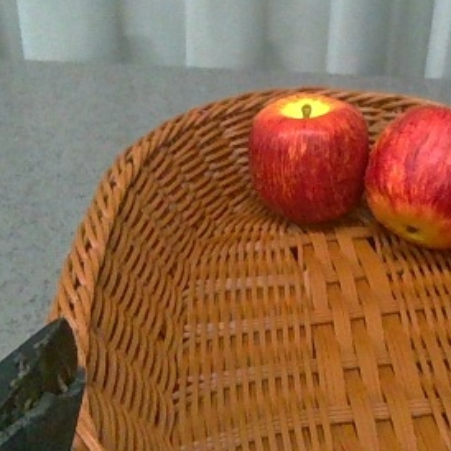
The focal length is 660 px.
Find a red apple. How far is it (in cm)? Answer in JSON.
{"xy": [308, 139], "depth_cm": 33.9}
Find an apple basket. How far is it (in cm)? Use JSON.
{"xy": [326, 399], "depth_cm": 27.2}
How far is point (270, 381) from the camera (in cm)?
27.9
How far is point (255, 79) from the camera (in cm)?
63.2
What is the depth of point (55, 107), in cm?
55.6
